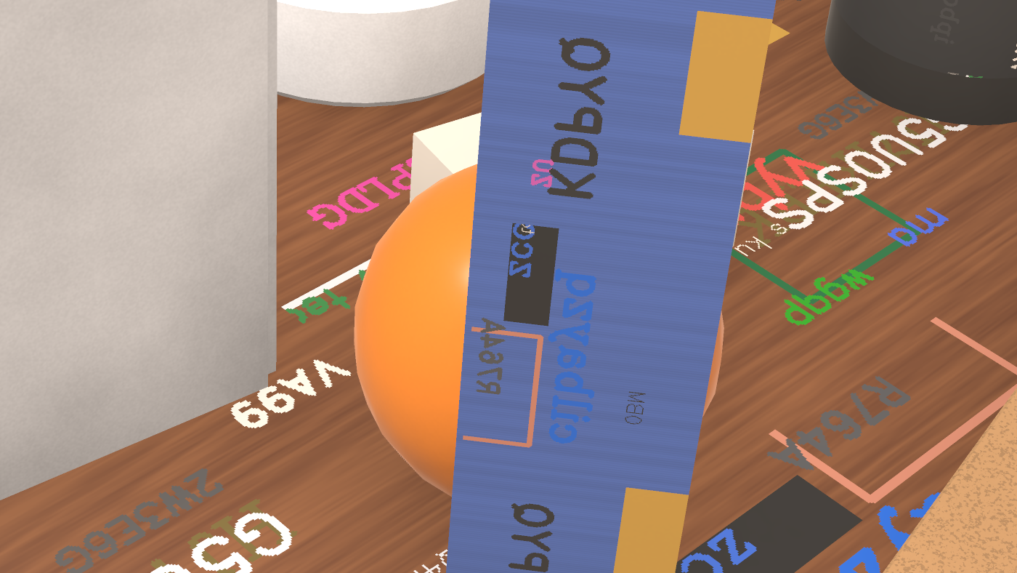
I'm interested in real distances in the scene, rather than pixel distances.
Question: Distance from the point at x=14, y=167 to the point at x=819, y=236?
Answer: About 21.5 cm, straight-line.

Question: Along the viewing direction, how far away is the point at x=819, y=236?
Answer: It's roughly 52.3 cm from the lens.

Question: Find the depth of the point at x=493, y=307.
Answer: It's 32.2 cm away.

